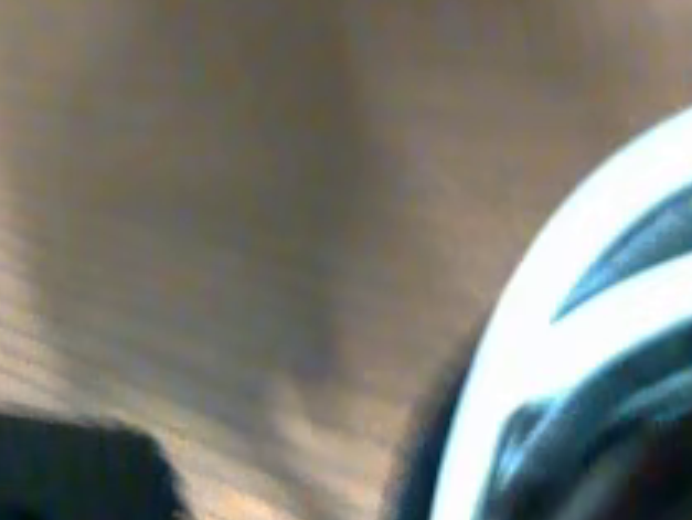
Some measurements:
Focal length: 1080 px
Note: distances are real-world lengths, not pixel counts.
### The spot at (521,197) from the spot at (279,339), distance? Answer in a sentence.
Taking depth into account, the spot at (521,197) and the spot at (279,339) are 4.2 cm apart.

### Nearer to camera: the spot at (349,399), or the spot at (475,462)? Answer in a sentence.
From the camera's viewpoint, the closer of the spot at (349,399) and the spot at (475,462) is the spot at (475,462).

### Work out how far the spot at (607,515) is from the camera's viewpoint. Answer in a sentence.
The spot at (607,515) appears at a camera distance of 10.5 cm.

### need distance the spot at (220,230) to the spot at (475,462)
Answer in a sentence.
The distance separating the spot at (220,230) and the spot at (475,462) is roughly 6.7 cm.

